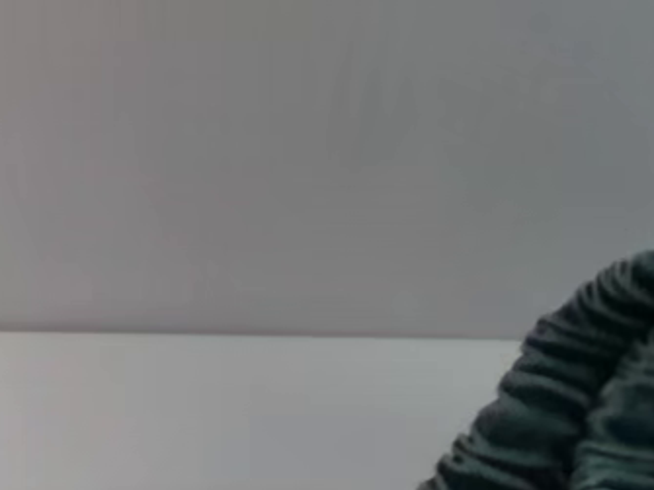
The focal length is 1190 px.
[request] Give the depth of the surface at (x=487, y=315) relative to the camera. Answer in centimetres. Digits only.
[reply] 33.5
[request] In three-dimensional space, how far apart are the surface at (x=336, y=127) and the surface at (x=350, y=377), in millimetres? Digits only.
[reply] 67
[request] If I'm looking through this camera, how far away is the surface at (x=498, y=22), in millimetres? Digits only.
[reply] 281
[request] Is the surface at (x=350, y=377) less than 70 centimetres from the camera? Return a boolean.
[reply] True
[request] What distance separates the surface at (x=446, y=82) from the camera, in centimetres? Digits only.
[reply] 28.9
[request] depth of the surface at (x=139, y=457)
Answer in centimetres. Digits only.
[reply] 28.0
